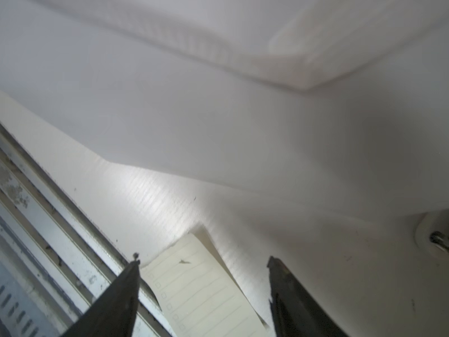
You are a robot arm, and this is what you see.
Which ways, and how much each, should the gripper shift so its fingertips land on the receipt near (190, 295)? It needs 0.011 m left, 0.091 m down and 0.044 m forward.
